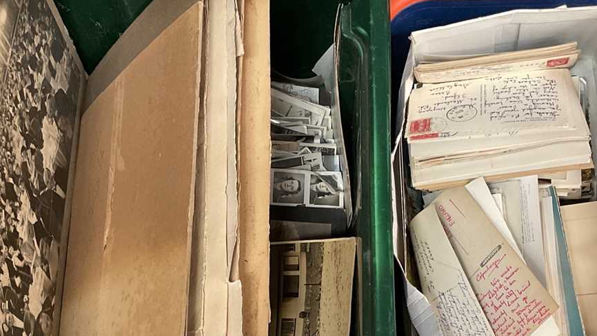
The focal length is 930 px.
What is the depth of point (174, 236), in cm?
63.0
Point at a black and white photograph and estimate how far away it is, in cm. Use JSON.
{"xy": [1, 255], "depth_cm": 66.0}
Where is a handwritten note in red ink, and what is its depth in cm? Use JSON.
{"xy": [494, 270], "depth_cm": 74.7}
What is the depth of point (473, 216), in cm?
76.4
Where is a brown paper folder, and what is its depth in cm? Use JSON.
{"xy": [129, 272], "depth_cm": 66.7}
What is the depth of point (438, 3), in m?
0.797
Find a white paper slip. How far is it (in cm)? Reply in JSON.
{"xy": [453, 299], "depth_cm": 75.7}
